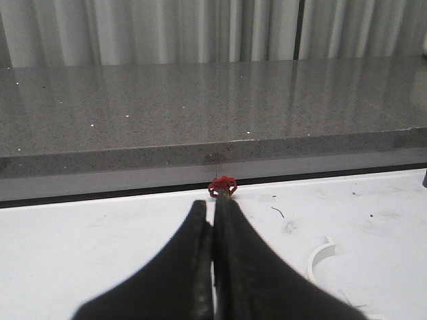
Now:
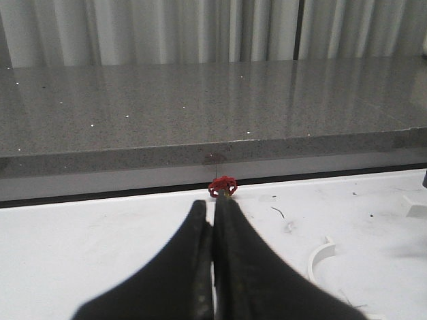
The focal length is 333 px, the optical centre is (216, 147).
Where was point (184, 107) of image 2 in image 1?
[184, 107]
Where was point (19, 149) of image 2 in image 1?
[19, 149]
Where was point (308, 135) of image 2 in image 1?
[308, 135]
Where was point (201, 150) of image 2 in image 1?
[201, 150]
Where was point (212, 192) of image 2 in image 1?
[212, 192]
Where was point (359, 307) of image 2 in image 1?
[358, 307]
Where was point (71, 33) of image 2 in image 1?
[72, 33]
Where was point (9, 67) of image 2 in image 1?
[9, 67]
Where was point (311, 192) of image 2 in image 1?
[311, 192]
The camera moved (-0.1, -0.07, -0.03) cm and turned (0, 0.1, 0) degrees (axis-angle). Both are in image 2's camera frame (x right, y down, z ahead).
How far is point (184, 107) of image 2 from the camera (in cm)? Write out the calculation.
In image 1: (184, 107)
Lens distortion: small
Without the rotation = (184, 107) rotated by (0, -0.1, 0) degrees = (183, 107)
Parallax in x = 183 - 184 = -1 px, too small to triangulate
Estimated depth ≈ 76.1 cm
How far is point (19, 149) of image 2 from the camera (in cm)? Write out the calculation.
In image 1: (19, 149)
Lens distortion: small
Without the rotation = (19, 149) rotated by (0, -0.1, 0) degrees = (18, 149)
Parallax in x = 18 - 19 = -1 px, too small to triangulate
Estimated depth ≈ 56.6 cm
